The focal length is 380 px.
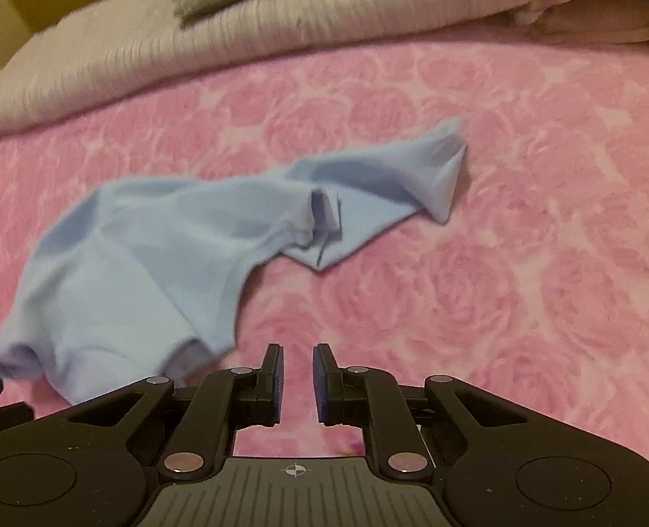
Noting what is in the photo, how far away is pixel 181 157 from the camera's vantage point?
552mm

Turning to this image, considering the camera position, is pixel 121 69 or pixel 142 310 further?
pixel 121 69

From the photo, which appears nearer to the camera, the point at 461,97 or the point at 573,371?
the point at 573,371

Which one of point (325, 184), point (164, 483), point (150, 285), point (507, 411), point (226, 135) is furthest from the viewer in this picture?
point (226, 135)

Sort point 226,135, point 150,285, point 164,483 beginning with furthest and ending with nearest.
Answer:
point 226,135 → point 150,285 → point 164,483

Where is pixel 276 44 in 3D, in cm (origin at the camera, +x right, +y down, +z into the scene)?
(-8.0, -41.0, 60.8)

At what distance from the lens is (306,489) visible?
5.1cm

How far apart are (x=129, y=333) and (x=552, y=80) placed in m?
0.718

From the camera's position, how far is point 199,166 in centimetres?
53.4

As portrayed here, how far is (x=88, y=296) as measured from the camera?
367 millimetres

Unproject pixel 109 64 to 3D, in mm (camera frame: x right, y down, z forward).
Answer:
(-449, -431, 621)

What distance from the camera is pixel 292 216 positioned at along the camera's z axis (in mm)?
407

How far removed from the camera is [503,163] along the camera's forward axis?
0.437 m

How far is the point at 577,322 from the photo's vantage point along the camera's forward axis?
1.085 ft

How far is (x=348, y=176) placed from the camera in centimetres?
44.5

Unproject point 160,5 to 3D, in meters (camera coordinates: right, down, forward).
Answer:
(-0.394, -0.654, 0.708)

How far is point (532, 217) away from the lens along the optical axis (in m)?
0.395

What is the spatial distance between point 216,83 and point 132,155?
0.211 meters

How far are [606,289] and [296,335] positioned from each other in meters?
0.360

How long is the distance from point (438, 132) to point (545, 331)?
0.851 feet

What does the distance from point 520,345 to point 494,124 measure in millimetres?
314

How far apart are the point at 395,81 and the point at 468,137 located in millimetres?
165

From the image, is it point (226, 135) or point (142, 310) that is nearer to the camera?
point (142, 310)
